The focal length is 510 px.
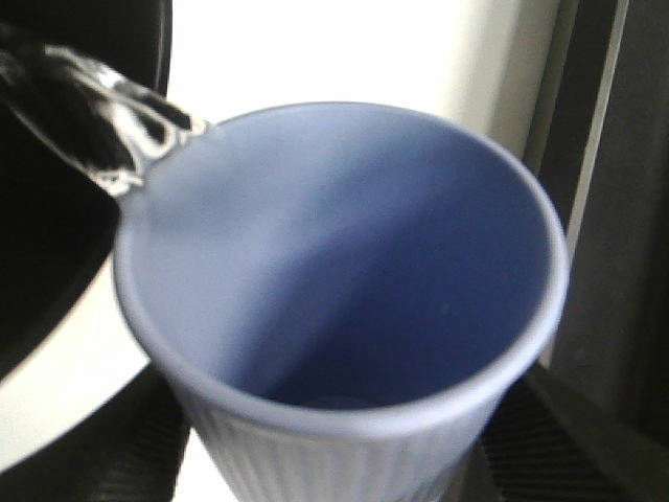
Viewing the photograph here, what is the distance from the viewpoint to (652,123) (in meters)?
0.311

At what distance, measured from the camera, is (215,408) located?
0.075m

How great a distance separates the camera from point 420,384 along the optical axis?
0.155m

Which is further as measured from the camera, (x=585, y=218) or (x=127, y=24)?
(x=585, y=218)

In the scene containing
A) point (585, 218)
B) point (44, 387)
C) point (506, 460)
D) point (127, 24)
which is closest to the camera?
point (506, 460)

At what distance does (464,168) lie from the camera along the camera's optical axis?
0.403 ft

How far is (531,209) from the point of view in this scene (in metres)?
0.105

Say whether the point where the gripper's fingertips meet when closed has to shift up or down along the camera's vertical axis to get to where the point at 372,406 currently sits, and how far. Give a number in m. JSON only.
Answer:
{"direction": "down", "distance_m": 0.025}

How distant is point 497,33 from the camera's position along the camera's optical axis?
0.369 meters

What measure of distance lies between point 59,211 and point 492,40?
32.1cm

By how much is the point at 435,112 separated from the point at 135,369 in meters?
0.274

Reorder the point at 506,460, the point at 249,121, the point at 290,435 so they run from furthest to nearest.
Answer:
1. the point at 249,121
2. the point at 506,460
3. the point at 290,435

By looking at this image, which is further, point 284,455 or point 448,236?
point 448,236

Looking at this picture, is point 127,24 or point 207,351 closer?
point 207,351

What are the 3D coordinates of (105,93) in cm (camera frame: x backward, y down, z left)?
(-10.8, -3.1, 4.9)

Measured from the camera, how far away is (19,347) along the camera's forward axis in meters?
0.141

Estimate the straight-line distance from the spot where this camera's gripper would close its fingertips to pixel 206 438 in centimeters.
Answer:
3.6

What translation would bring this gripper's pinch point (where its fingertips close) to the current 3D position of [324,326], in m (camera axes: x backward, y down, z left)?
(-0.045, -0.004, 0.005)

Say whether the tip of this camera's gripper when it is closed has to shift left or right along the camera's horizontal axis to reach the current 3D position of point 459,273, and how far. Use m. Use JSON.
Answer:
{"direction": "right", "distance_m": 0.030}

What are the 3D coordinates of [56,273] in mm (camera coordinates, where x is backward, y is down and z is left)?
(-144, 9, 79)

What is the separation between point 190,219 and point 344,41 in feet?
0.974

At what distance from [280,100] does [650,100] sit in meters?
0.239

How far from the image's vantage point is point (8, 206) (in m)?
0.149

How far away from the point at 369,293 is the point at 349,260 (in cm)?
1.3

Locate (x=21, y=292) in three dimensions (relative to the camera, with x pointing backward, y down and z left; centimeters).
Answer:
(-14.3, 1.4, 8.8)

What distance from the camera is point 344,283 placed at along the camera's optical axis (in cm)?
15.4

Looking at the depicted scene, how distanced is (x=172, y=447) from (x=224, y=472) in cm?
1.1
